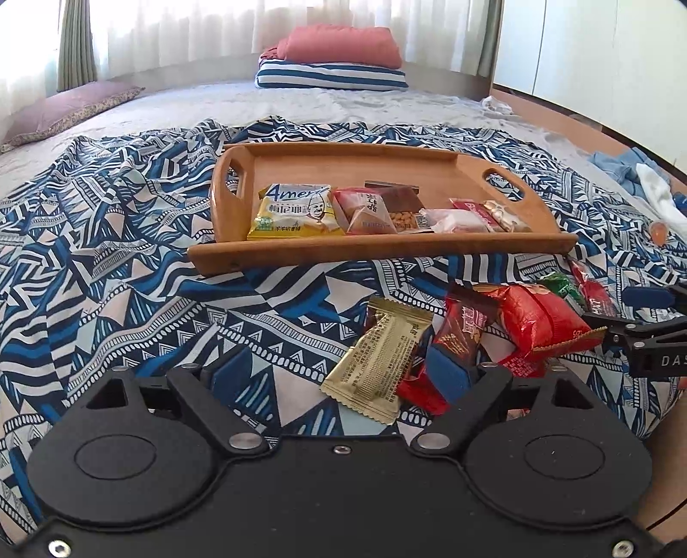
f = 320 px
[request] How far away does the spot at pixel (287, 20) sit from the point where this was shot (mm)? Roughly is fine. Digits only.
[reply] 1204
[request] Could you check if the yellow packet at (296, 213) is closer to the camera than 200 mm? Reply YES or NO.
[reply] NO
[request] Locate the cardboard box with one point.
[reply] can't see any cardboard box
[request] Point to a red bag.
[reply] (537, 326)
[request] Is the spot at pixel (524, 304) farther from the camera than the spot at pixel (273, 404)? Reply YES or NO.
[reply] YES
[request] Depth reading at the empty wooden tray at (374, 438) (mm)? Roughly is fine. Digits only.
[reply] not in frame
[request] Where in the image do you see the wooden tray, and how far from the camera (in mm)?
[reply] (335, 253), 220 mm
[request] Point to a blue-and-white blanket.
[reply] (107, 266)
